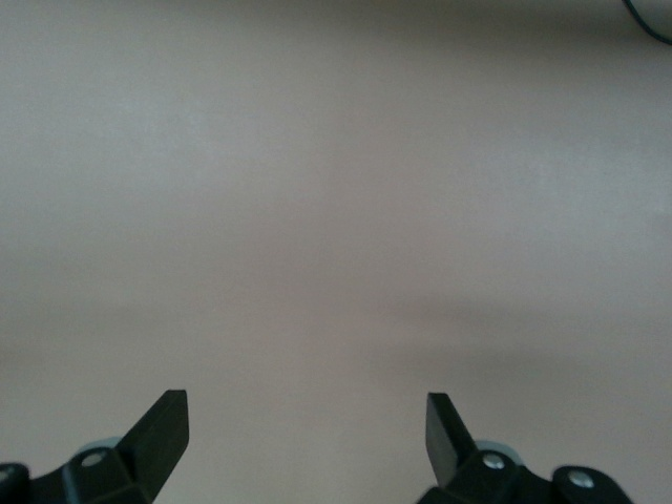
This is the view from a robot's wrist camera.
measured depth of the surface at 516,424 - 61 cm
line length the surface at 548,260 to the surface at 487,101 - 24 cm
point-to-point distance the surface at 235,322–the surface at 516,424 - 45 cm
range the surface at 466,151 to the surface at 129,40 - 48 cm
the surface at 129,40 distance from viewpoint - 54 cm
the surface at 235,322 observed depth - 59 cm
